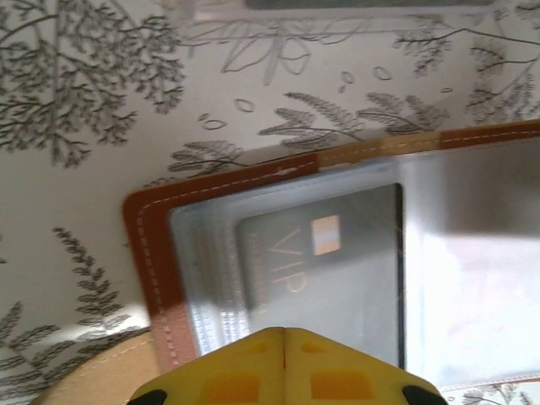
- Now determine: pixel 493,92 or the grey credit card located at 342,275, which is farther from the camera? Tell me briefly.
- Pixel 493,92, by depth.
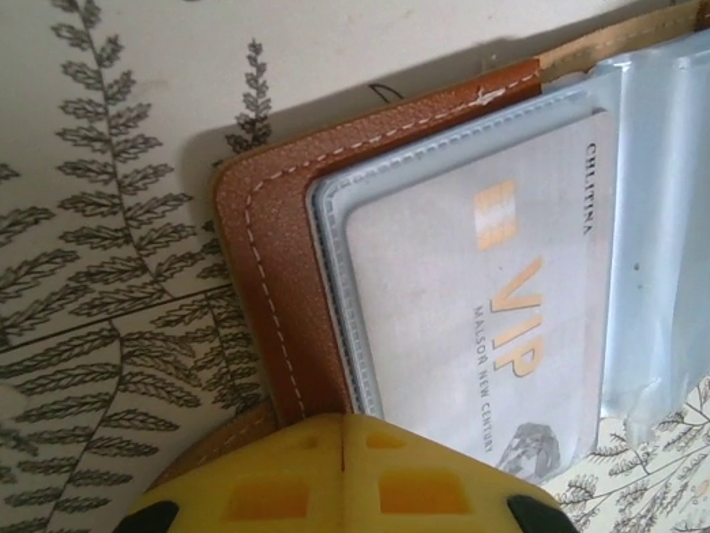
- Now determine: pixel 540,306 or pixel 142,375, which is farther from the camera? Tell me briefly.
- Pixel 540,306, by depth.
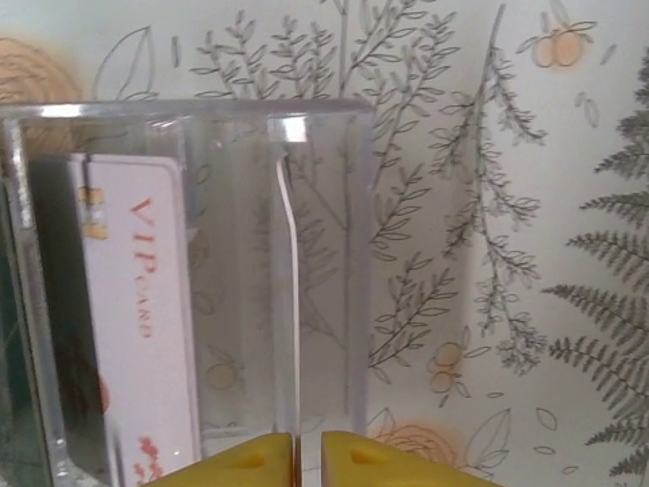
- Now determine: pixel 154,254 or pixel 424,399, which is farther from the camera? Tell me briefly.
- Pixel 424,399, by depth.
